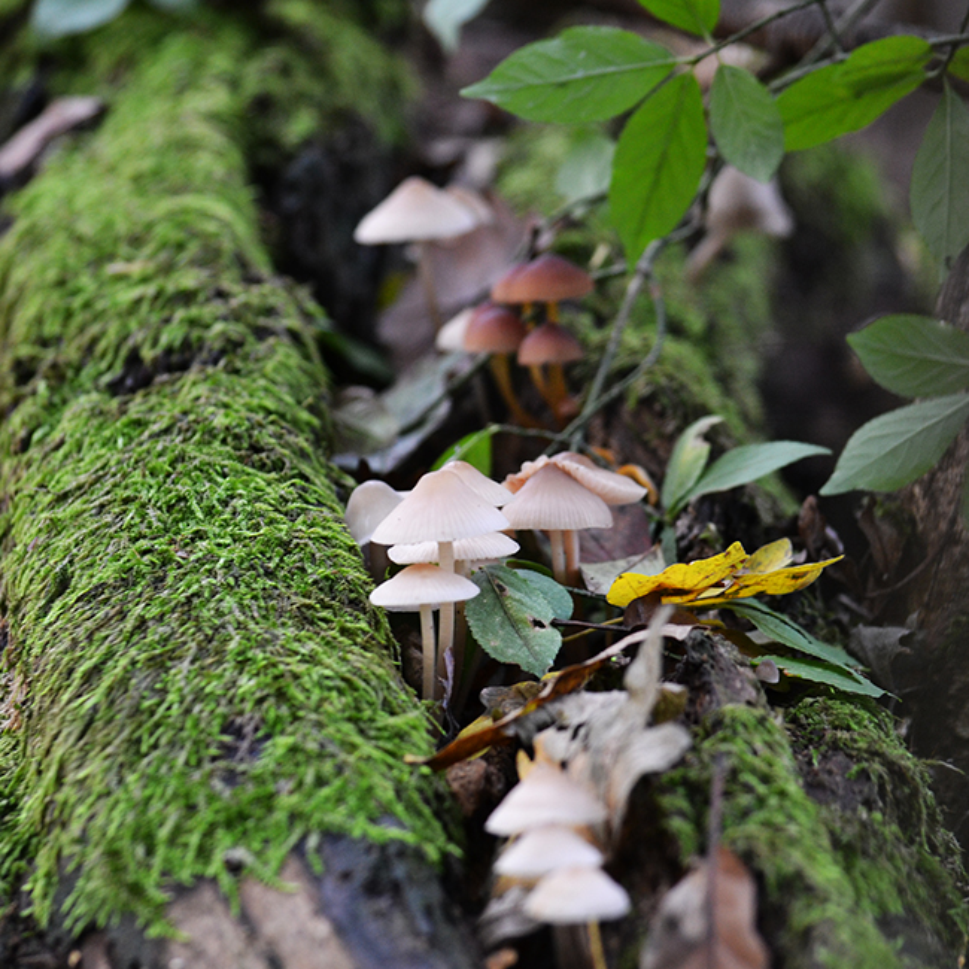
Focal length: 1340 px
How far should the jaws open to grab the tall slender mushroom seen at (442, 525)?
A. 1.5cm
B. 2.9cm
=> B
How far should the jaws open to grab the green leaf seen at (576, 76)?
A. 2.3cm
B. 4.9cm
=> A
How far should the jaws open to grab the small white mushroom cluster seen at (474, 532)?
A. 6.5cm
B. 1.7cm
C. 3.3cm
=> A
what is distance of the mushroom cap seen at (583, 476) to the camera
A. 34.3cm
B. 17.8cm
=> A
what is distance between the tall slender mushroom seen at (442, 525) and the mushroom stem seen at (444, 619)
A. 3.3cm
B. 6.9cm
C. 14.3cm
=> A
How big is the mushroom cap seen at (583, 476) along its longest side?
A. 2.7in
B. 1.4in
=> B
